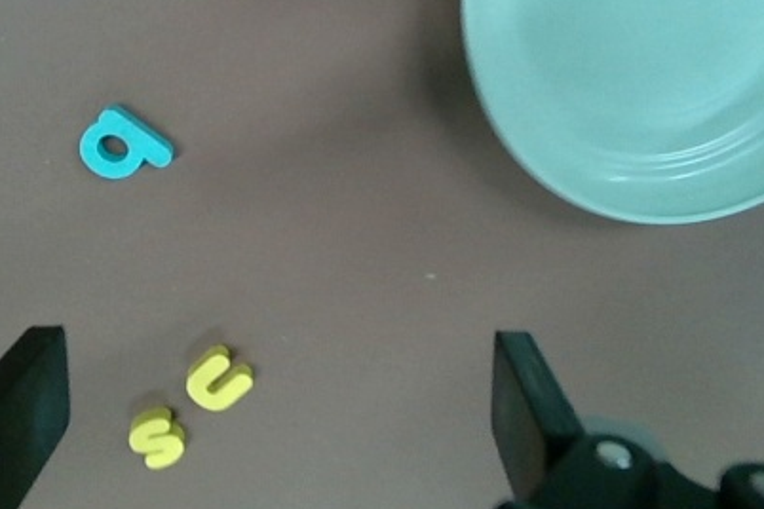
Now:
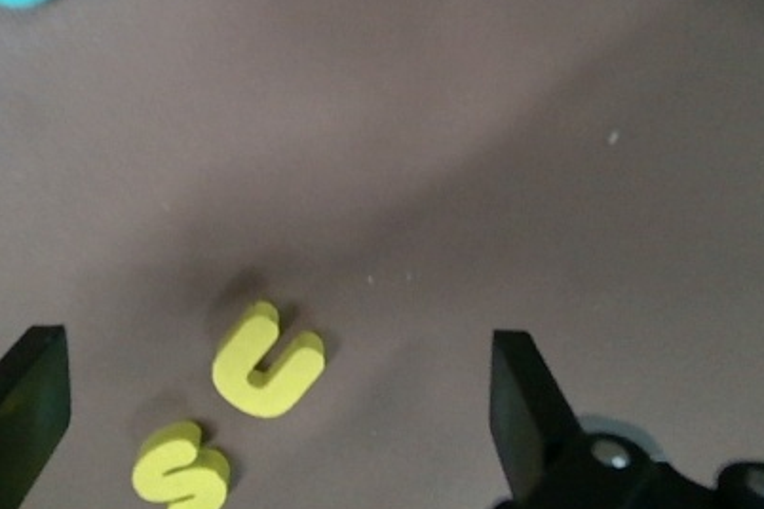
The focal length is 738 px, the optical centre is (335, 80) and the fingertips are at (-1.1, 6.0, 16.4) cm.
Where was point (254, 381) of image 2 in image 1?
[209, 389]
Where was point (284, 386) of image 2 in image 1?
[226, 394]
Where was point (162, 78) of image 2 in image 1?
[185, 220]
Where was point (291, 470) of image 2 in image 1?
[222, 440]
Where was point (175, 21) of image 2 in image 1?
[199, 191]
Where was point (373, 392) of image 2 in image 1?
[277, 401]
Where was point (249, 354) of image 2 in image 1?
[210, 374]
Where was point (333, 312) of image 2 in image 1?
[260, 354]
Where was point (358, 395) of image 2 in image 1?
[270, 404]
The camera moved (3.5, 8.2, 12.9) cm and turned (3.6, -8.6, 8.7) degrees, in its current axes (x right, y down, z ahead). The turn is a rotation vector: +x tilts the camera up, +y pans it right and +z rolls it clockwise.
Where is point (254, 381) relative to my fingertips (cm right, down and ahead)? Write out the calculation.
Same point in image 1: (209, 389)
Lens distortion: small
Without the rotation = (209, 389) rotated by (-3.6, 8.6, -8.7) degrees = (371, 449)
Parallax in x = 371 - 254 = 117 px
Pixels from centre = 371 - 335 = 36 px
Depth = (focal length * move right - pixels from centre * move ahead) / parallax = (738 * 3.5 - 36 * 12.9) / 117 = (2583 - 464.4) / 117 = 2118.6 / 117 = 18.1 cm
Right of the camera = (x - centre x) * depth / focal length = (254 - 335) * 18.1 / 738 = -2.0 cm
Down from the camera = (y - centre y) * depth / focal length = (381 - 80) * 18.1 / 738 = 7.4 cm
Offset = (right, down, depth) - fingertips = (-2.0, 7.4, 18.1) - (-1.1, 6.0, 16.4) = (-0.9, 1.4, 1.7) cm
If I closed now, would that point be between the fingertips? no
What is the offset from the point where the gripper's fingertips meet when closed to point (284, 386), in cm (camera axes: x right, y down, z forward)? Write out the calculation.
Same point in image 1: (226, 394)
Lens distortion: small
Without the rotation = (226, 394) rotated by (-3.6, 8.6, -8.7) degrees = (389, 453)
Parallax in x = 389 - 284 = 105 px
Pixels from centre = 389 - 335 = 54 px
Depth = (focal length * move right - pixels from centre * move ahead) / parallax = (738 * 3.5 - 54 * 12.9) / 105 = (2583 - 696.6) / 105 = 1886.4 / 105 = 18.0 cm
Right of the camera = (x - centre x) * depth / focal length = (284 - 335) * 18.0 / 738 = -1.2 cm
Down from the camera = (y - centre y) * depth / focal length = (386 - 80) * 18.0 / 738 = 7.5 cm
Offset = (right, down, depth) - fingertips = (-1.2, 7.5, 18.0) - (-1.1, 6.0, 16.4) = (-0.1, 1.5, 1.6) cm
If I closed now, would that point be between the fingertips? maybe
